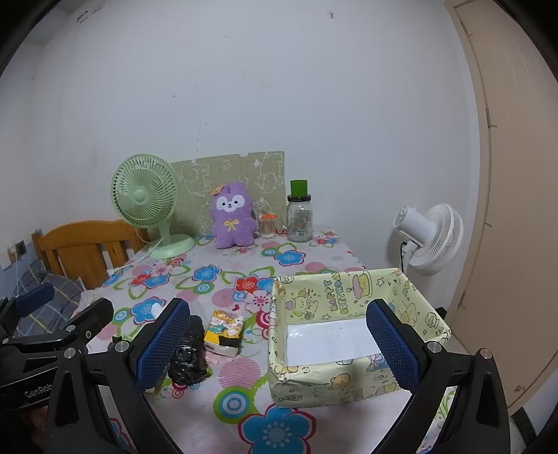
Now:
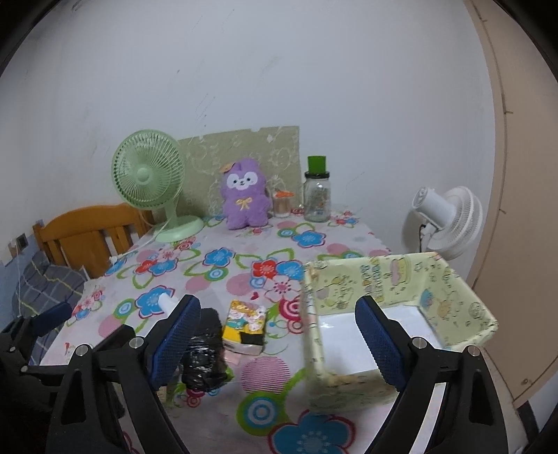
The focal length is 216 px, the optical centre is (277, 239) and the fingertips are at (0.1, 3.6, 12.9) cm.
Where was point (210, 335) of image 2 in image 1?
[193, 337]
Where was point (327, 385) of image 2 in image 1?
[276, 372]
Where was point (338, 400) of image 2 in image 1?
[291, 391]
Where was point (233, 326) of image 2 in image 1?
[214, 330]
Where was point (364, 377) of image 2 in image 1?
[308, 368]
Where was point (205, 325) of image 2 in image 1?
[190, 329]
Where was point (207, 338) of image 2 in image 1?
[190, 339]
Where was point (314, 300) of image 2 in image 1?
[277, 309]
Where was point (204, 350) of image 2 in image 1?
[188, 348]
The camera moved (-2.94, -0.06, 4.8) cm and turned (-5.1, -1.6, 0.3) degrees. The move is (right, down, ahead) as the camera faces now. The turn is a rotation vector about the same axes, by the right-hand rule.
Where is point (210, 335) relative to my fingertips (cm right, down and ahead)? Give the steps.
In image 1: (193, 337)
Lens distortion: too large to triangulate
Estimated depth: about 22.7 cm
Right of the camera: about -7.9 cm
Down from the camera: about 11.3 cm
From the fingertips = (right, down, depth) - fingertips = (-7.9, 11.3, 22.7) - (0.1, 3.6, 12.9) = (-8.0, 7.7, 9.8) cm
Between the fingers? no
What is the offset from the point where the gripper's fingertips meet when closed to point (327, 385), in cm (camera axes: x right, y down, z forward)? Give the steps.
In image 1: (276, 372)
Lens distortion: too large to triangulate
Estimated depth: about 11.7 cm
Right of the camera: about 3.4 cm
Down from the camera: about 9.7 cm
From the fingertips = (right, down, depth) - fingertips = (3.4, 9.7, 11.7) - (0.1, 3.6, 12.9) = (3.3, 6.1, -1.2) cm
Between the fingers? no
